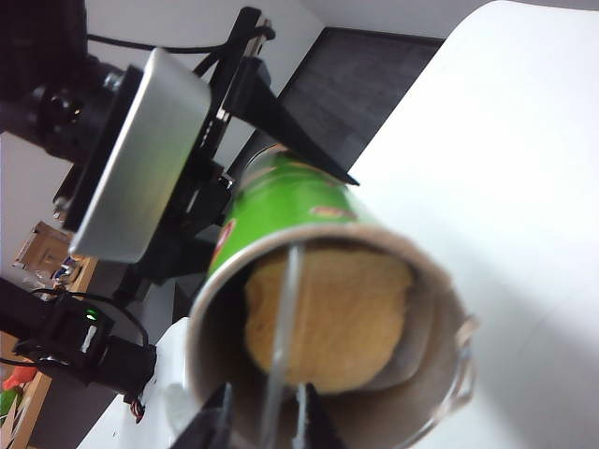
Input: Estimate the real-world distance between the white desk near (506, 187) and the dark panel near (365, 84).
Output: 84 inches
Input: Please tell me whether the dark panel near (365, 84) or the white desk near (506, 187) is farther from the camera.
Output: The dark panel
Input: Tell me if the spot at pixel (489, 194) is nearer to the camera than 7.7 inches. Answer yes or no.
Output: No
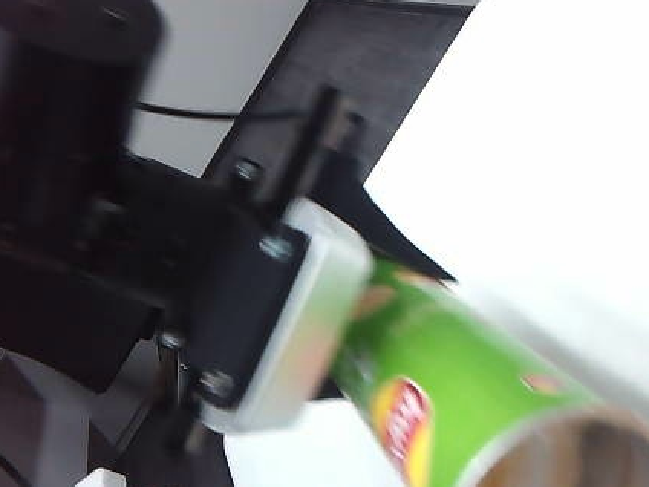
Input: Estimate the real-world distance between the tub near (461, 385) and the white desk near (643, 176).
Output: 8 inches
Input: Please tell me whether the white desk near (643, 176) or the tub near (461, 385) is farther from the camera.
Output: The white desk
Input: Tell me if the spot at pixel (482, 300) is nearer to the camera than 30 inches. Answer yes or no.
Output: Yes
